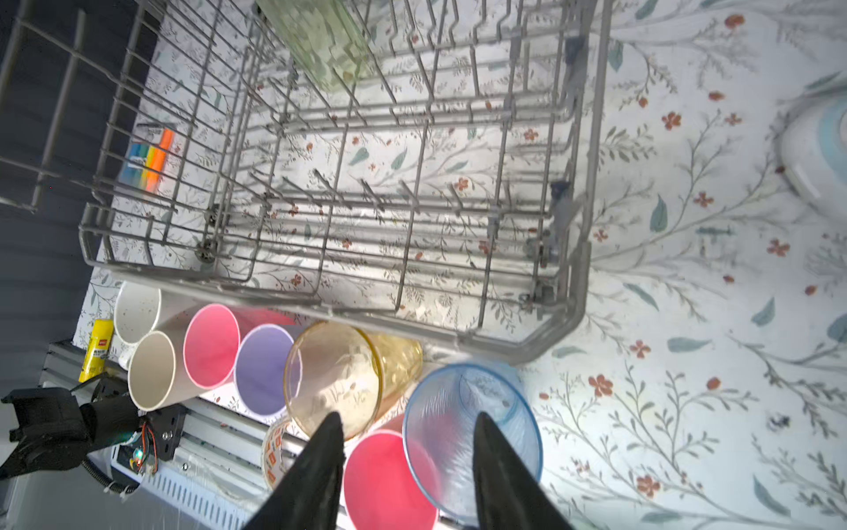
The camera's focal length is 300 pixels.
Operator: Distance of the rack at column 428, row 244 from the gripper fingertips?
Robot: 270 millimetres
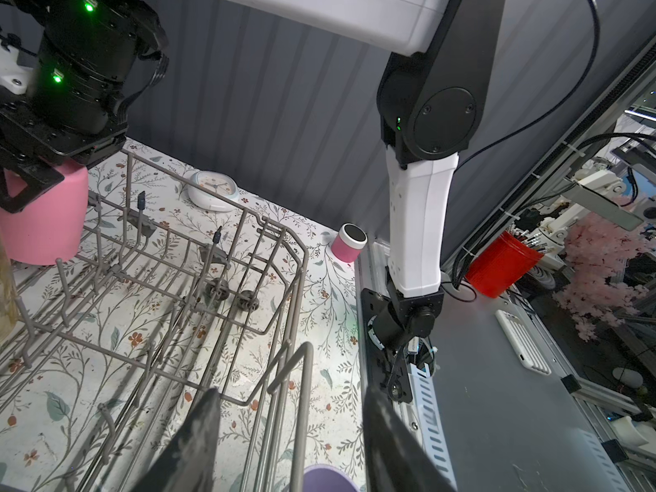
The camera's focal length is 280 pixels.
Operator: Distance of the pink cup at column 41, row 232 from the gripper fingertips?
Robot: 324 millimetres
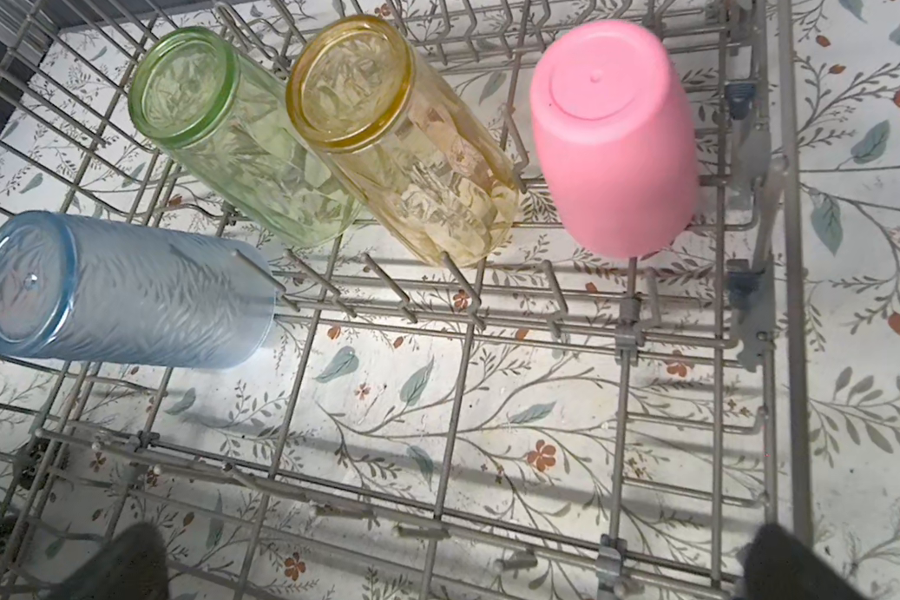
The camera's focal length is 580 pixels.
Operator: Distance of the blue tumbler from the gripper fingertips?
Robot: 254 millimetres
